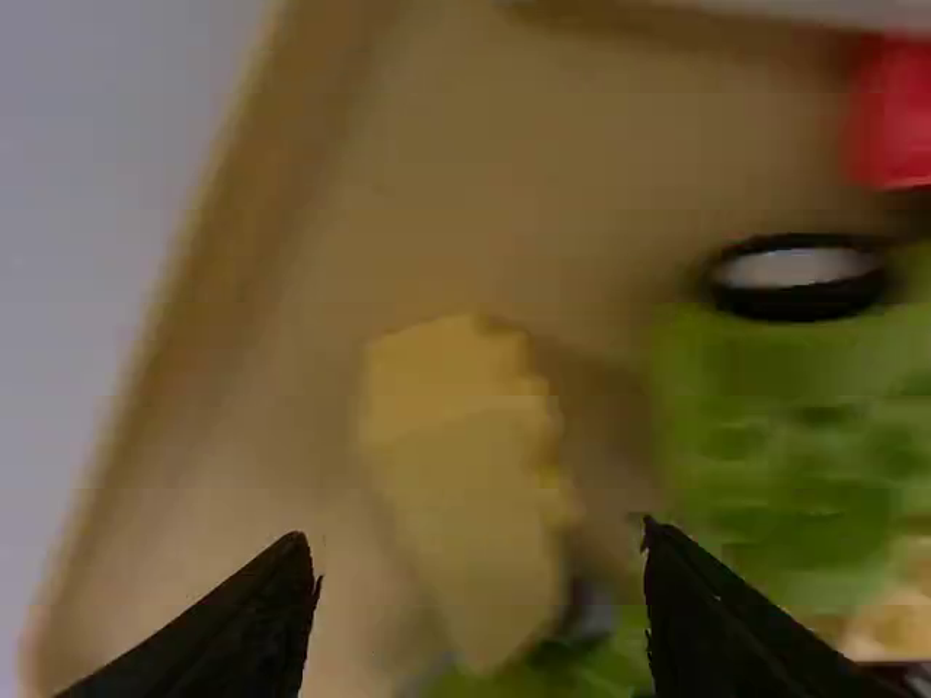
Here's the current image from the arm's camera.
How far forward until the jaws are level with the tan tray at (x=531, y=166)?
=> The tan tray is 24 mm ahead.
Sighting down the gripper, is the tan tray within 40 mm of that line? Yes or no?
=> no
